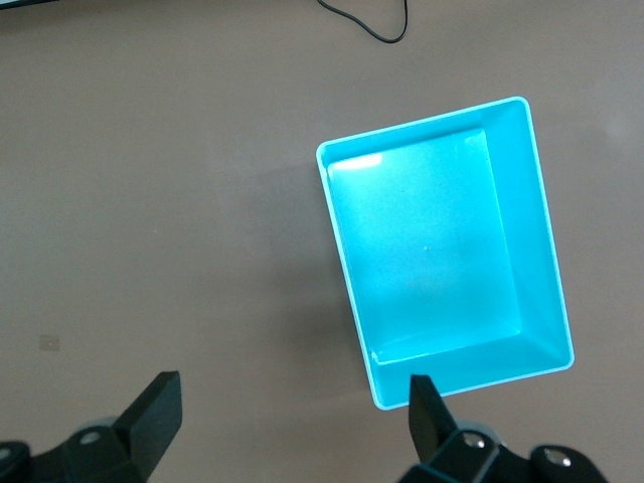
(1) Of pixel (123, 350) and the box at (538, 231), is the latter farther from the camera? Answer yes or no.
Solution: No
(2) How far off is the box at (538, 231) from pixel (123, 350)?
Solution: Roughly 0.577 m
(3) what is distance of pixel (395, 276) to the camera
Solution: Roughly 0.542 m
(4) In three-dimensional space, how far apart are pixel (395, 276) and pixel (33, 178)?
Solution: Roughly 0.524 m
